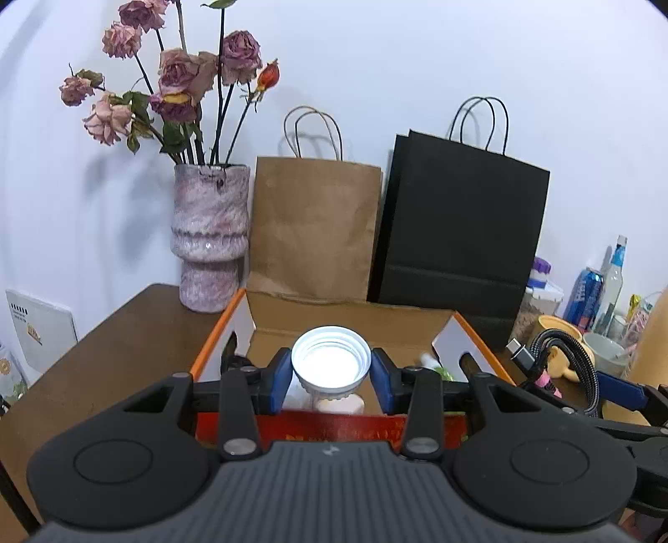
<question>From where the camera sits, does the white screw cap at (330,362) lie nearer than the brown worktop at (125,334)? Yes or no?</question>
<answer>Yes</answer>
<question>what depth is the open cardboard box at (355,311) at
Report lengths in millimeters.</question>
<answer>Approximately 459 mm.</answer>
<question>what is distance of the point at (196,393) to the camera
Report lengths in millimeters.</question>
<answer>Roughly 92 mm.</answer>
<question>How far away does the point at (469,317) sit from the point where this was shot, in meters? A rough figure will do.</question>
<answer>Estimated at 0.48 m.</answer>
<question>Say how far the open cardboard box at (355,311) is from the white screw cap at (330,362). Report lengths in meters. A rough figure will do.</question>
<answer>~0.31 m</answer>
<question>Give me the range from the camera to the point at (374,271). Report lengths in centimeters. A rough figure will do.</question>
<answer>About 52 cm.</answer>
